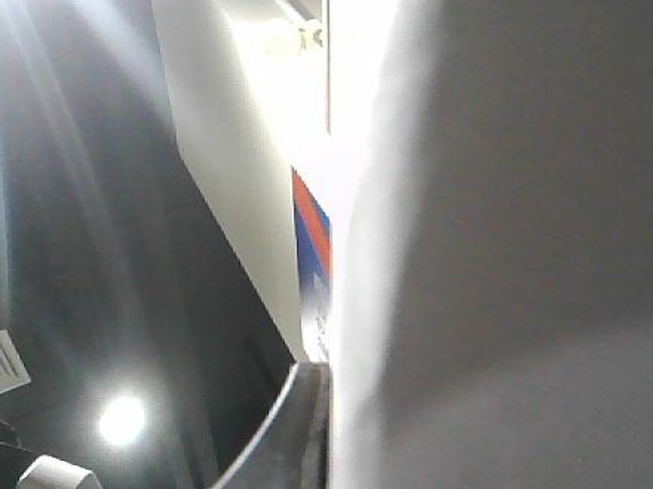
- Determine whether the spot at (582, 402) is positioned at a distance of less than 0.04 m from the camera. Return a boolean.
- False
- Based on this photo, what's the distance between the spot at (483, 362) and the spot at (575, 428)?
- 0.011 m.
- What distance is there between the spot at (582, 402) and the spot at (535, 408)?
- 0.004 m.
